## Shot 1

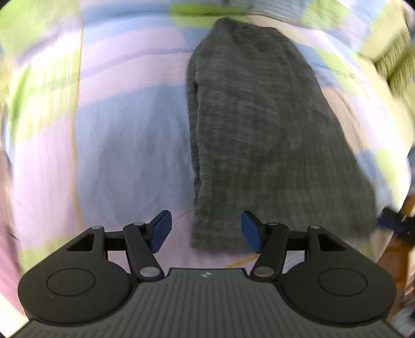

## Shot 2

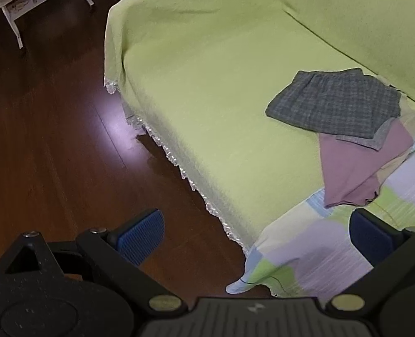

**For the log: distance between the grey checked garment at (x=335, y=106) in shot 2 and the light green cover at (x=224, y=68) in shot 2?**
316 mm

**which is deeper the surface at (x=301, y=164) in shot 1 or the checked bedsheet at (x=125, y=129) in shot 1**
the surface at (x=301, y=164) in shot 1

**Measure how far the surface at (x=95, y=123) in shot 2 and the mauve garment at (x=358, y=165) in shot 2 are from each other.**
1155 mm

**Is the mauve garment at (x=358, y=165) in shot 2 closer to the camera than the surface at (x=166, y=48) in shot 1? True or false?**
false

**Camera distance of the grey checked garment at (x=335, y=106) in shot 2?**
647 mm

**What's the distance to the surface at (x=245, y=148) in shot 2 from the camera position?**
679 mm

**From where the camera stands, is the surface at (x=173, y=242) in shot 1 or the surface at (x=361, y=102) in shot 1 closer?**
the surface at (x=173, y=242) in shot 1

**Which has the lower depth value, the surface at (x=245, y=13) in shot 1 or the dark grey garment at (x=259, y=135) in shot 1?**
the dark grey garment at (x=259, y=135) in shot 1

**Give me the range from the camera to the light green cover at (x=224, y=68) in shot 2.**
804 mm

